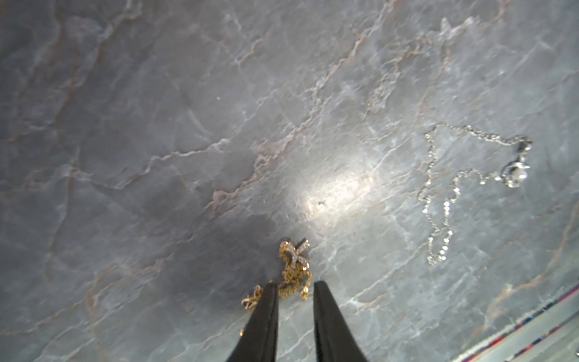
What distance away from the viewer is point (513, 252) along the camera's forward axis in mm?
135

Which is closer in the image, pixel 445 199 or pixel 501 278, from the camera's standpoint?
pixel 445 199

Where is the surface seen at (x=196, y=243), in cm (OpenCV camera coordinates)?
(-4.3, 2.8, 9.2)

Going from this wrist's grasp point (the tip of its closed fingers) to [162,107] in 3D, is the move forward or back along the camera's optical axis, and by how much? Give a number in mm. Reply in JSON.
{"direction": "back", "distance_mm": 17}

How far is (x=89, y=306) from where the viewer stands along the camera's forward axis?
0.088m

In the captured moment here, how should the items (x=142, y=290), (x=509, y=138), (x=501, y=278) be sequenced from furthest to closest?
(x=501, y=278)
(x=509, y=138)
(x=142, y=290)

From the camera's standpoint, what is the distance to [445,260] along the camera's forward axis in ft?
0.408

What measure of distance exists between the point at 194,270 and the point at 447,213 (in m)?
0.138

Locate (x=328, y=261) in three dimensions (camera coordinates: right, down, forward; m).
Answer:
(0.019, 0.041, 0.108)

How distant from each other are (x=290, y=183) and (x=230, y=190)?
27mm

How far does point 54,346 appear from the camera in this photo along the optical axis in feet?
0.292

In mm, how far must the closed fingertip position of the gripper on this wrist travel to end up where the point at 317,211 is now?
38

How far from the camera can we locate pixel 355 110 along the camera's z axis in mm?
94

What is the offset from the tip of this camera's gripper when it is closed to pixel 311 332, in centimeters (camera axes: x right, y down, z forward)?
(1.1, 3.1, 2.0)

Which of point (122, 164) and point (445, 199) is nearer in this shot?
point (122, 164)

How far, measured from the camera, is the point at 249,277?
0.101 m

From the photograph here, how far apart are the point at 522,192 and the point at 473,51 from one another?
8.8cm

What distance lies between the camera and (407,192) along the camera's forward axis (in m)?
0.109

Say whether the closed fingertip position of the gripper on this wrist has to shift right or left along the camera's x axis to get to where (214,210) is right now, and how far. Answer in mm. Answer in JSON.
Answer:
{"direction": "left", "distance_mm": 34}

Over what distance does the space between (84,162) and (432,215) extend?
165 millimetres

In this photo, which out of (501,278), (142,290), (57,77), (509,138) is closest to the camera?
(57,77)

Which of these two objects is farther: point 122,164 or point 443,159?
point 443,159

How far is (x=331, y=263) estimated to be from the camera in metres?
0.108

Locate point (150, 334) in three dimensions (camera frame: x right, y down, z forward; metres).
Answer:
(-0.067, 0.069, 0.097)

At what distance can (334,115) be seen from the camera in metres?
0.092

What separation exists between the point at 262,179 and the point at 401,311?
0.116 m

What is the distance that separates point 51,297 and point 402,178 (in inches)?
6.55
